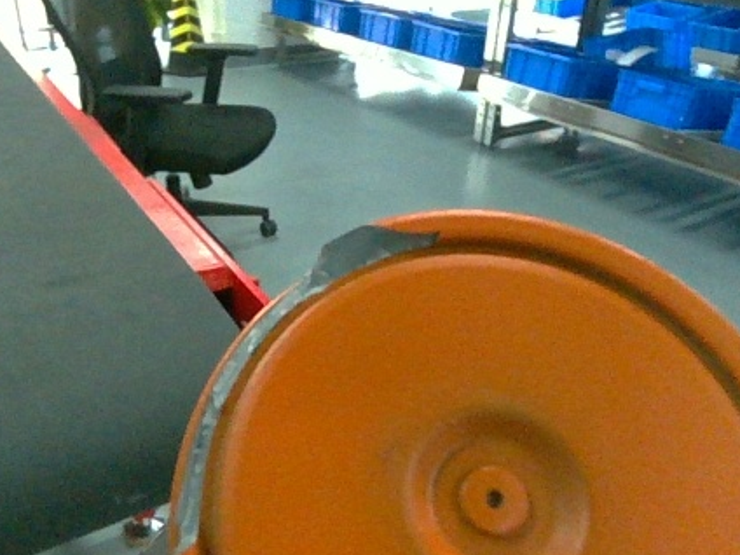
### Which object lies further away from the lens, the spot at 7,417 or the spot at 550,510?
spot at 7,417

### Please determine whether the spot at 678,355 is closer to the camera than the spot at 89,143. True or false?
true

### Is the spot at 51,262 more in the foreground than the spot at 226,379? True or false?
false

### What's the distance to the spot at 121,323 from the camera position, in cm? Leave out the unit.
51.6

